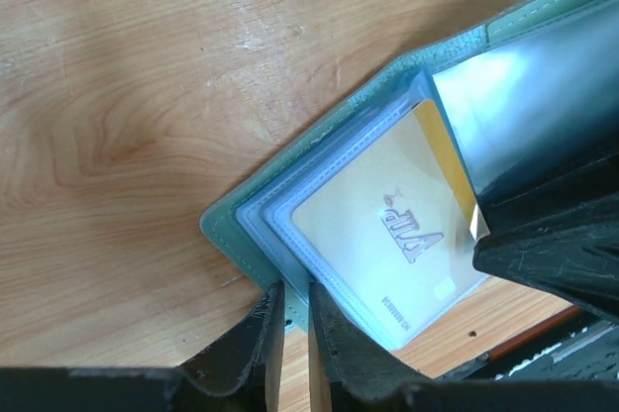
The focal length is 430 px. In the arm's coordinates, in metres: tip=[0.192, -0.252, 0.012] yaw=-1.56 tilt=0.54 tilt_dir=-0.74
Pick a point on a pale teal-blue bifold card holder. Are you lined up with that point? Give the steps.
Pale teal-blue bifold card holder: at (228, 226)
Spot straight below the gripper: (287, 281)
Offset right in the picture ≈ -0.021 m
Offset up in the picture ≈ 0.027 m
Picture right, in the arm's axes = (cos(yaw), sin(yaw)) = (cos(-1.56), sin(-1.56)) = (0.011, -1.000)
Picture up, in the arm's axes = (-sin(yaw), cos(yaw)) = (1.000, 0.011)
Move = offset right · picture right + offset up · picture up = -0.021 · (0.011, -1.000) + 0.027 · (1.000, 0.011) = (0.027, 0.021) m
New position = tip + move = (0.192, -0.252) + (0.027, 0.021) = (0.219, -0.231) m
Length of the move = √(0.027² + 0.021²) = 0.034 m
Lined up (within 0.02 m)? 0.034 ≥ 0.02, so no
